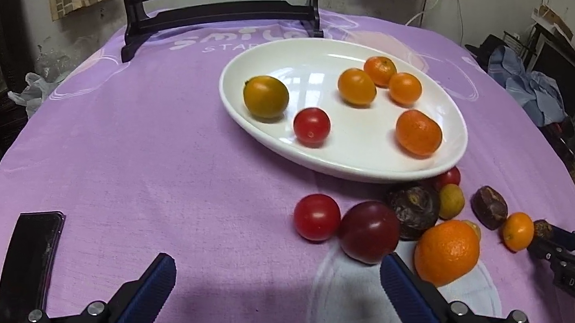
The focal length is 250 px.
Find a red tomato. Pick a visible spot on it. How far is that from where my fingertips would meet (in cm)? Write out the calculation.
Where the fingertips would meet: pixel (276, 251), depth ≈ 13.1 cm
Red tomato: pixel (311, 126), depth ≈ 18.5 cm
Forward = object depth - fingertip depth = 18.5 - 13.1 = 5.4 cm
Right of the fingertips ≈ 2.6 cm
Down from the fingertips ≈ -8.0 cm
Total distance = sqrt(forward^2 + right^2 + down^2) = sqrt(5.4^2 + 2.6^2 + (-8.0)^2) = 10.0 cm
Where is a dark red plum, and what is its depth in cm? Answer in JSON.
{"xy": [370, 232], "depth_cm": 13.1}
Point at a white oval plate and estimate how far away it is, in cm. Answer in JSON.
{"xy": [354, 150], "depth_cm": 20.2}
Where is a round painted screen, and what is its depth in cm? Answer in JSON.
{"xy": [220, 12], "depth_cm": 37.3}
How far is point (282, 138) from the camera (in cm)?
20.5
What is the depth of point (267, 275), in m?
0.14
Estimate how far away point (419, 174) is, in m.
0.15
